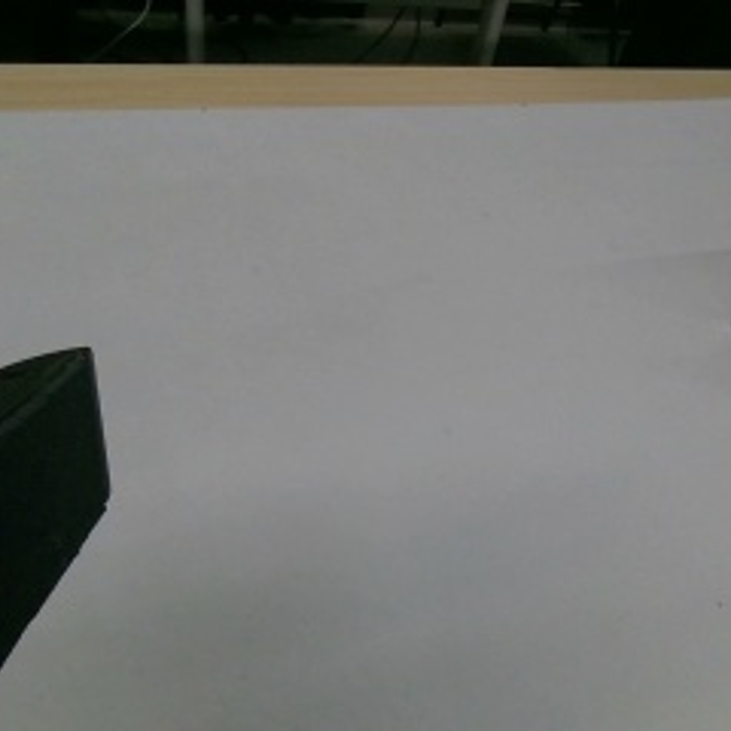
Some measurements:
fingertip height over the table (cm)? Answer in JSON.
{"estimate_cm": 10.2}

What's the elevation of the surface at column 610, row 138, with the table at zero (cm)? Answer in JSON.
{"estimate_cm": 0.0}

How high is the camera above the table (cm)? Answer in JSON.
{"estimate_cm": 18.3}

